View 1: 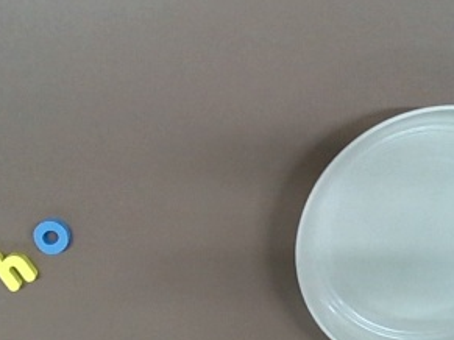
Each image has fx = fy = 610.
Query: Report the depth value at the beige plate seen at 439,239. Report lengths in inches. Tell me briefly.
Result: Around 17.3 inches.
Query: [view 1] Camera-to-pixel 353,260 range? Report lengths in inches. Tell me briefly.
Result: 17.4 inches or so.
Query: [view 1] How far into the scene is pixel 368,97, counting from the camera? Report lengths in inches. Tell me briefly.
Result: That's 16.5 inches.
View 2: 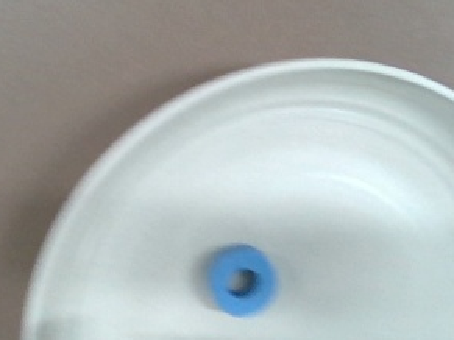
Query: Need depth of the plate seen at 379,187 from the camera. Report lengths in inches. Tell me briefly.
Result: About 8.9 inches.
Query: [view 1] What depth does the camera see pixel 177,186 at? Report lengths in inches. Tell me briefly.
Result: Its depth is about 16.9 inches.
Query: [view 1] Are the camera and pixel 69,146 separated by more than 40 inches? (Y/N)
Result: N
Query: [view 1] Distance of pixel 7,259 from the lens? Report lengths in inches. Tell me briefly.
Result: Estimated at 17.0 inches.
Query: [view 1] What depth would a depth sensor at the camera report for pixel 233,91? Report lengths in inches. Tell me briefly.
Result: That's 16.3 inches.
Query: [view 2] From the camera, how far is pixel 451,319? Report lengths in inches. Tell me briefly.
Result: Pixel 451,319 sits about 9.4 inches away.
